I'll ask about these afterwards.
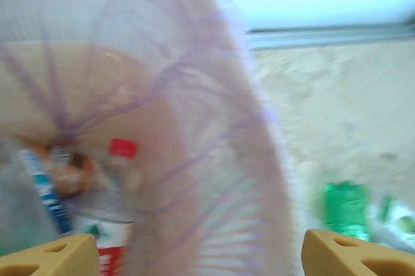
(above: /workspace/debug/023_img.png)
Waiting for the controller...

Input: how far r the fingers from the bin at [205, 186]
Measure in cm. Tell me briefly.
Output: Something like 8.2 cm.
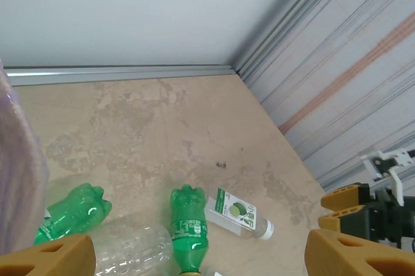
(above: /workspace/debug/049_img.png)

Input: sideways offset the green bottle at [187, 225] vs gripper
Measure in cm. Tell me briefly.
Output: About 1.5 cm left.
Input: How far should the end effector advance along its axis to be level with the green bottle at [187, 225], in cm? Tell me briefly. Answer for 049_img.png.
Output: Roughly 27.1 cm ahead of the tips.
